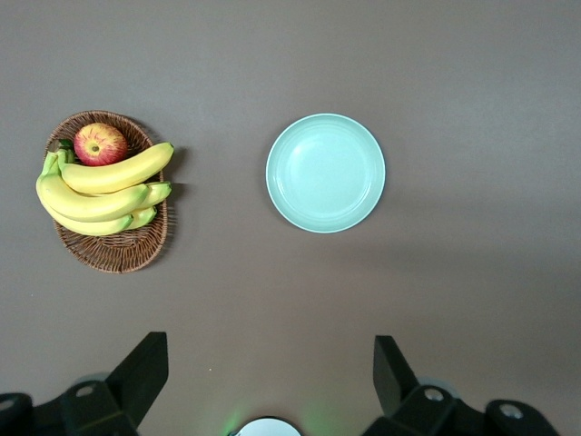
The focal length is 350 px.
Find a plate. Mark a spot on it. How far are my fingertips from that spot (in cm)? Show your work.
Where the fingertips would meet: at (271, 355), depth: about 16.4 cm
Plate: at (325, 163), depth: about 60.8 cm
Forward = object depth - fingertip depth = 60.8 - 16.4 = 44.4 cm
Right of the fingertips: about 6.6 cm
Down from the fingertips: about -16.2 cm
Distance = sqrt(forward^2 + right^2 + down^2) = sqrt(44.4^2 + 6.6^2 + (-16.2)^2) = 47.7 cm
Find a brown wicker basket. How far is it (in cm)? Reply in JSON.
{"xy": [130, 250], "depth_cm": 64.2}
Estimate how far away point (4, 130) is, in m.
0.62
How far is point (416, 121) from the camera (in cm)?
59.6
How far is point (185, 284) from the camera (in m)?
0.67
